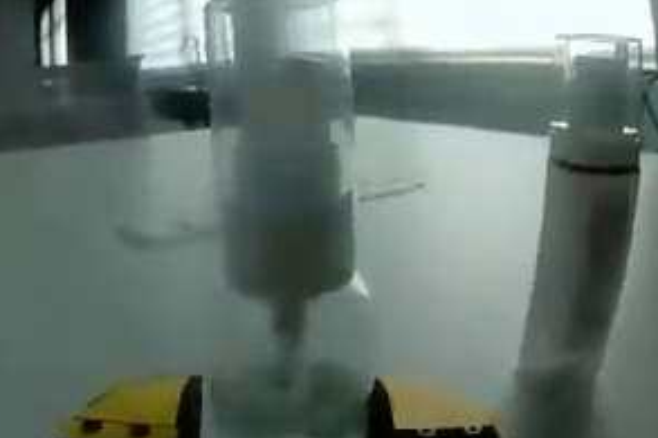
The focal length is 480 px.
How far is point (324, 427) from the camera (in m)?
0.086
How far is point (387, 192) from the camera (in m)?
0.419
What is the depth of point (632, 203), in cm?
11.1
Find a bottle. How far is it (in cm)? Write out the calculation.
Location: (290, 380)
Endpoints: (224, 277), (359, 276)
Apparent span = sqrt((359 - 224)^2 + (277 - 276)^2) = 135 px
True span ≈ 2.5 cm
Distance from the camera = focal length * true span / apparent span = 480 * 2.5 / 135 = 8.9 cm
